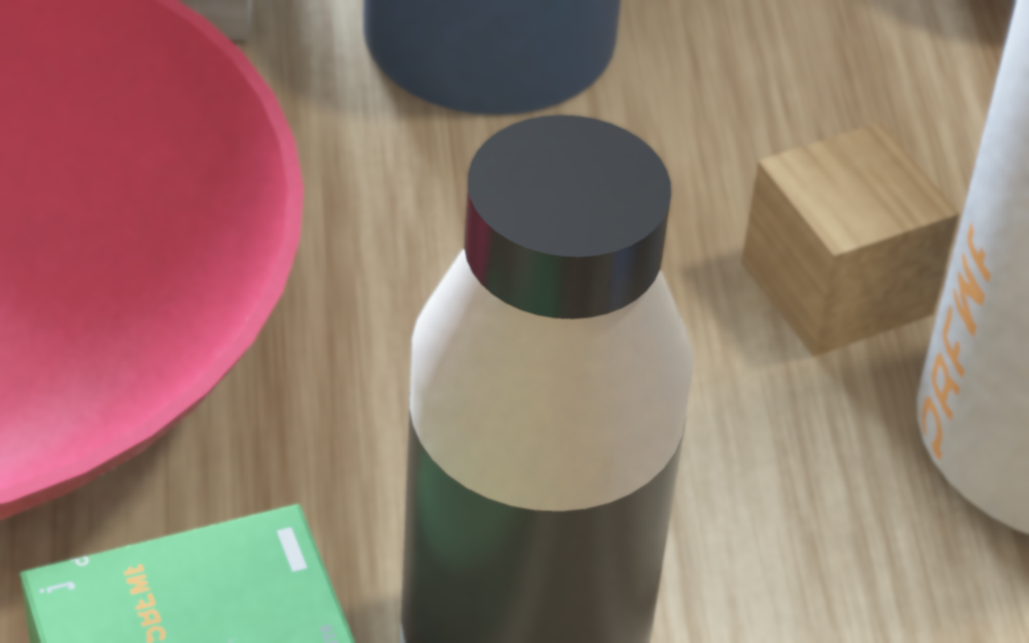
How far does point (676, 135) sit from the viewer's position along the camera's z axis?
1.860 ft

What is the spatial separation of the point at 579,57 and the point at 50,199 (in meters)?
0.118

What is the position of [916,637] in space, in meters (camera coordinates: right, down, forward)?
(0.074, 0.058, 0.477)

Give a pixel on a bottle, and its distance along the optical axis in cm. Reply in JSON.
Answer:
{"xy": [547, 398], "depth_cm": 38.8}

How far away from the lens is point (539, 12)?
548 mm

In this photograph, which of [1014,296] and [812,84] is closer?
[1014,296]

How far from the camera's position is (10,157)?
1.775ft

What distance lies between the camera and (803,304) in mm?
521

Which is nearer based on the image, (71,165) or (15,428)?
(15,428)

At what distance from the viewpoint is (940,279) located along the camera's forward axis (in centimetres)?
52.6

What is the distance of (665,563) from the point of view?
0.486 m

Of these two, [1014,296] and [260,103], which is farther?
[260,103]

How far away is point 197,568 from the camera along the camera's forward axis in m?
0.439

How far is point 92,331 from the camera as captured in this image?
0.512 m

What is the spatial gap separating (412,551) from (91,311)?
116 millimetres

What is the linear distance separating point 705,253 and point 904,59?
0.265 feet

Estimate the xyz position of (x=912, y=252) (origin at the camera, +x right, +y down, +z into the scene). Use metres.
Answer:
(0.079, -0.014, 0.515)

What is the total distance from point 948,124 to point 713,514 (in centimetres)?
12.7
